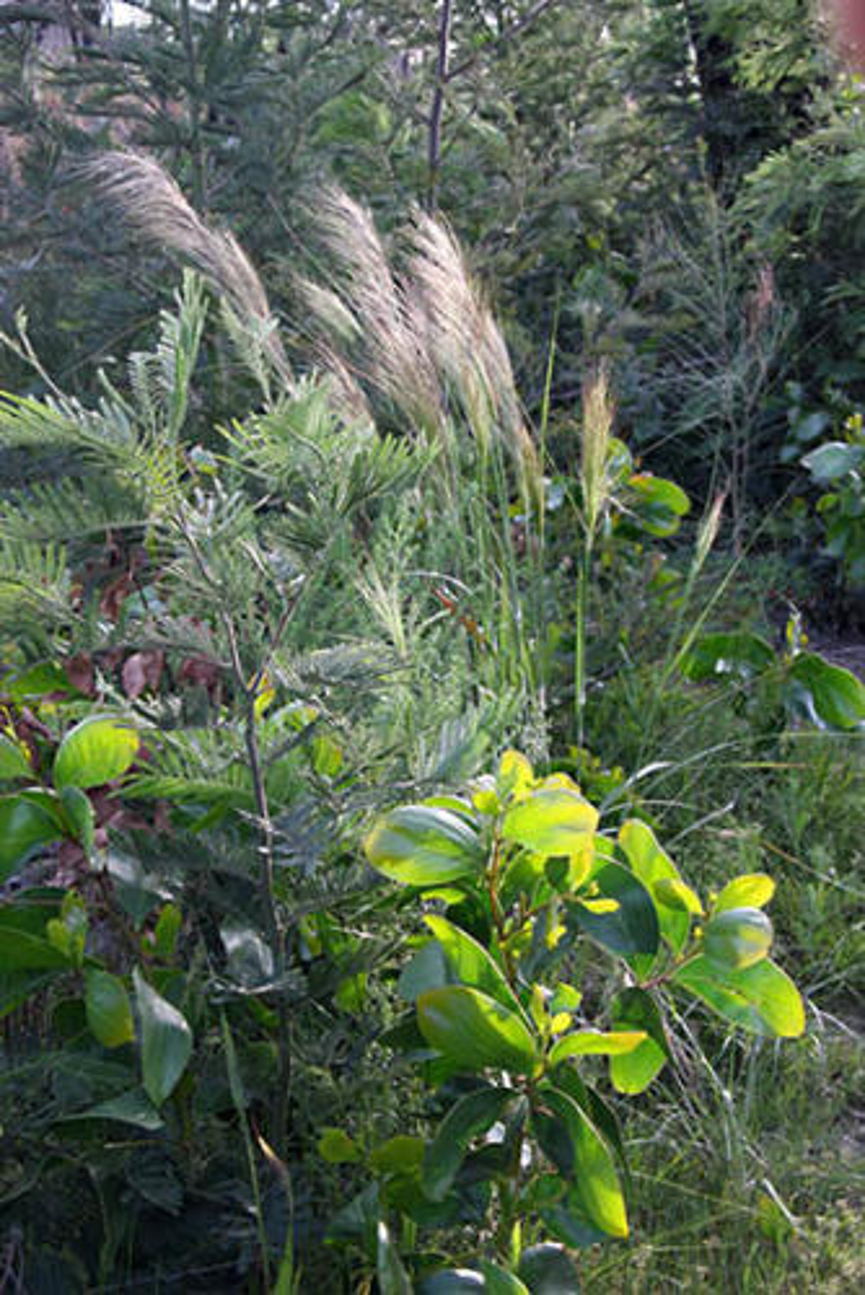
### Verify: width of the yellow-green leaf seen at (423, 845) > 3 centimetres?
Yes

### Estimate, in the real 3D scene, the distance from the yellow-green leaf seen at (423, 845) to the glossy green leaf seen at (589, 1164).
About 27.3 centimetres

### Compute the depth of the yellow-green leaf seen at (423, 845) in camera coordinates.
About 155.2 centimetres

